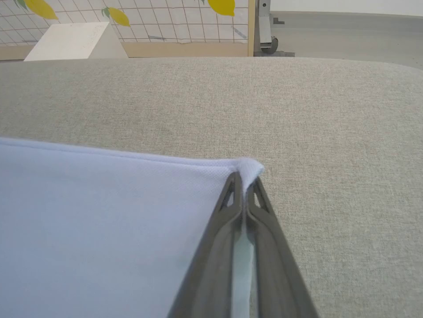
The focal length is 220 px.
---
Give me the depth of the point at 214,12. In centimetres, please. I'd say 65 cm.
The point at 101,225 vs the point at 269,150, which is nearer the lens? The point at 101,225 is nearer the lens.
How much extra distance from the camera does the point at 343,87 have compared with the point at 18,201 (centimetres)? 4 cm, approximately.
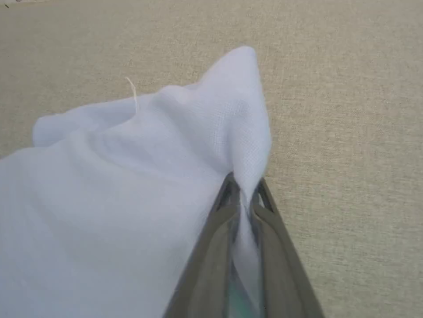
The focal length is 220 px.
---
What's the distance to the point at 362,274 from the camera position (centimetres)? Maybe 14 cm.
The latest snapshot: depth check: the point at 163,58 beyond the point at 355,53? yes
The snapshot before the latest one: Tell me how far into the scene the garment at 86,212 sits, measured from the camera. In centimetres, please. The camera is 18 cm from the garment at 86,212.
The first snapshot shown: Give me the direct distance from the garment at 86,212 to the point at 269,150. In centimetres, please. Close to 16 cm.
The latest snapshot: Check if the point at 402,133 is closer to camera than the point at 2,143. yes
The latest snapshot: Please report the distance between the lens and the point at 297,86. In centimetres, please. Approximately 20 cm.
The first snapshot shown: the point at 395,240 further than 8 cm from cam yes
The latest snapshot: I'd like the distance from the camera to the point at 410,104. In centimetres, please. 17 cm from the camera.
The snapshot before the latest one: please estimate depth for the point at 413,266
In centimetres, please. 15 cm, roughly.
